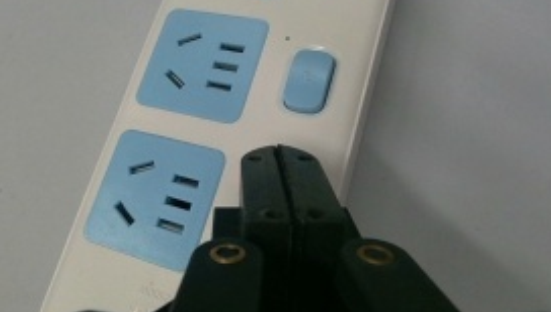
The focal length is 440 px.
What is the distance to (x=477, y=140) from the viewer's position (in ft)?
0.458

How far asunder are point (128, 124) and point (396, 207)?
84 millimetres

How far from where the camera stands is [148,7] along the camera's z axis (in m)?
0.177

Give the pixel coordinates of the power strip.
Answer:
[248, 80]

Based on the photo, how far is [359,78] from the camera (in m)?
0.121

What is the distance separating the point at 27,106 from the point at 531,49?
186 mm

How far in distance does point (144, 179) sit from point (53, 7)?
0.118 metres

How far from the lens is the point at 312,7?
0.130 m

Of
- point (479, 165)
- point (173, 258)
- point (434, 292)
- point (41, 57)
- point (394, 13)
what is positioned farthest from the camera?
point (41, 57)

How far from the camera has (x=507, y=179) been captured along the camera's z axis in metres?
0.135

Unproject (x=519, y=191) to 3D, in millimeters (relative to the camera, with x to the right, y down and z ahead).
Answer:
(69, 10, 133)

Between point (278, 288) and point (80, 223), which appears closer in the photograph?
point (278, 288)

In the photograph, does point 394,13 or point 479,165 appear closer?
point 479,165

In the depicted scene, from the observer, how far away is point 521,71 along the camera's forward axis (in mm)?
144

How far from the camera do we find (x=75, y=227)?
120mm

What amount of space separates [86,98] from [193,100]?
2.68 inches

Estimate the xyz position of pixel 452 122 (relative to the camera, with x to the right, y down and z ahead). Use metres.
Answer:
(0.054, -0.010, 0.143)

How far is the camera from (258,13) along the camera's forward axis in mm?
132
